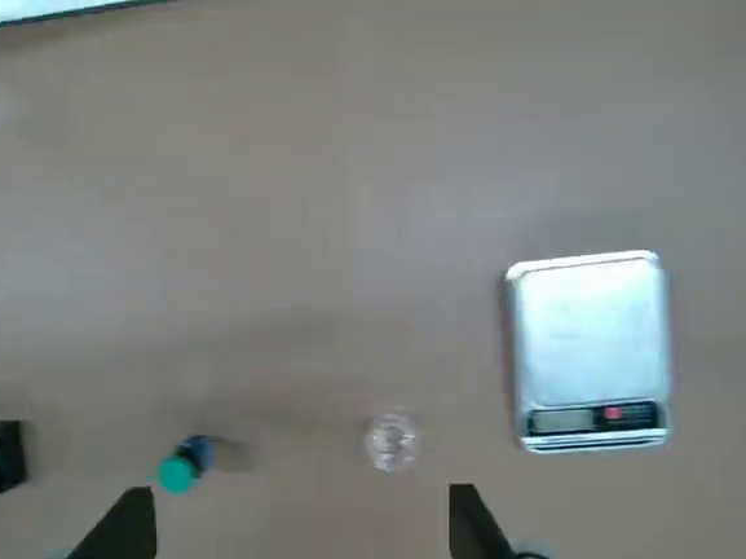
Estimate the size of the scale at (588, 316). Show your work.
True size: about 20.5 cm
Edges: (584, 257), (597, 449)
Size in pixels = sqrt((597 - 584)^2 + (449 - 257)^2) = 192 px
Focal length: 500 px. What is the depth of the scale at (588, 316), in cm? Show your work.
Distance from the camera = focal length * true size / size in pixels = 500 * 20.5 / 192 = 53.4 cm
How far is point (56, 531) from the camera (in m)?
0.608
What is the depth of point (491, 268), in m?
0.532
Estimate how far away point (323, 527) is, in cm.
57.5
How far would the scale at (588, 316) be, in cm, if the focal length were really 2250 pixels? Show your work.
Distance from the camera = focal length * true size / size in pixels = 2250 * 20.5 / 192 = 240.2 cm
